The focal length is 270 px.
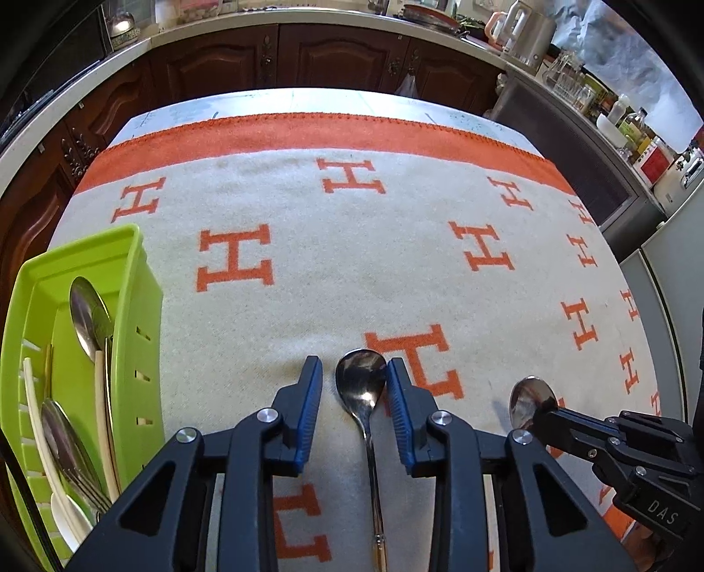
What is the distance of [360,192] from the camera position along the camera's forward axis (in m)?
0.190

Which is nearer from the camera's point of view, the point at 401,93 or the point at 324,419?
the point at 324,419

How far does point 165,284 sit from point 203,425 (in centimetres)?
8.4

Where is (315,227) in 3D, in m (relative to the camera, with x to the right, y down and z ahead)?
(-0.022, -0.045, 0.168)

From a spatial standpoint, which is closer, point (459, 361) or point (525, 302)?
point (459, 361)

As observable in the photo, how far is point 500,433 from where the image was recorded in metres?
0.126

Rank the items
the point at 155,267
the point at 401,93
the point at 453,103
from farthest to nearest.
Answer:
the point at 453,103
the point at 401,93
the point at 155,267

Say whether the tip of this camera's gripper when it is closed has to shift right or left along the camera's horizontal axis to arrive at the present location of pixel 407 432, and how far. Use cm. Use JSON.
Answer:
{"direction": "right", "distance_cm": 1.8}

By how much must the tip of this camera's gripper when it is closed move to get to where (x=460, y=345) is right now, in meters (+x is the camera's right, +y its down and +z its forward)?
(0.065, -0.007, 0.017)

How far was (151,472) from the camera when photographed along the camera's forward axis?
0.047 meters

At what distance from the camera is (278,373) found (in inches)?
4.92

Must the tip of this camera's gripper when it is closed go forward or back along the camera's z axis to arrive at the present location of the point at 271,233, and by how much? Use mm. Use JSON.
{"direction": "forward", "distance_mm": 30}

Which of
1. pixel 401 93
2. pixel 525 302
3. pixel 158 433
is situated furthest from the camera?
pixel 401 93

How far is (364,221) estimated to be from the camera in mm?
177

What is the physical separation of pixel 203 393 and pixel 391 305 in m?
0.112

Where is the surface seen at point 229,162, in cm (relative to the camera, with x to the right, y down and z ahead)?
(-9.9, -11.1, 18.6)

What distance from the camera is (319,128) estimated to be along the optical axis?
0.740 ft

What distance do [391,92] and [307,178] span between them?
2.430ft

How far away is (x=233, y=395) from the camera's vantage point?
116 millimetres

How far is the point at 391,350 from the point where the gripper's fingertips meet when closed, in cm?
2.5

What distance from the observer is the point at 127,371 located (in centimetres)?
7.7

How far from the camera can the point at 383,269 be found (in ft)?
0.531

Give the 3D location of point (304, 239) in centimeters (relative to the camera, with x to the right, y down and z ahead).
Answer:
(-2.8, -3.6, 16.2)

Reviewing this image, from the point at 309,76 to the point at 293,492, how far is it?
2.818 ft

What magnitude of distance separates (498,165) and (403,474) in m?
0.325

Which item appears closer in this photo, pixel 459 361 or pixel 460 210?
pixel 459 361
